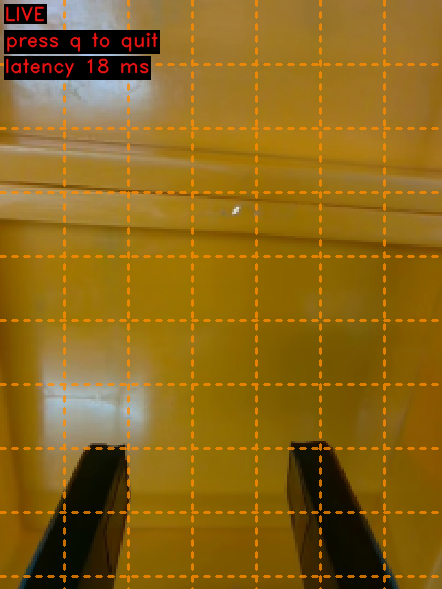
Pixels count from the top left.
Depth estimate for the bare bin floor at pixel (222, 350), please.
10 in
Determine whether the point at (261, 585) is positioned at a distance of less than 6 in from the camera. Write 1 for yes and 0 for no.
0
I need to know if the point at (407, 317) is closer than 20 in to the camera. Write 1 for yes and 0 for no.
1
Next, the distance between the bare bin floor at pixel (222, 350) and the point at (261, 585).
8 in
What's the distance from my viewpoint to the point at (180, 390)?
10 in
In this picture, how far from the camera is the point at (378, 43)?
8 in
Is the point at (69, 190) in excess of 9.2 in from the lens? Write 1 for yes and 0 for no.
0
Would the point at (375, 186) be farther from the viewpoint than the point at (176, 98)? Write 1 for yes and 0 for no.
0
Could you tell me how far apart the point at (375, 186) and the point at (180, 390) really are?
7 in
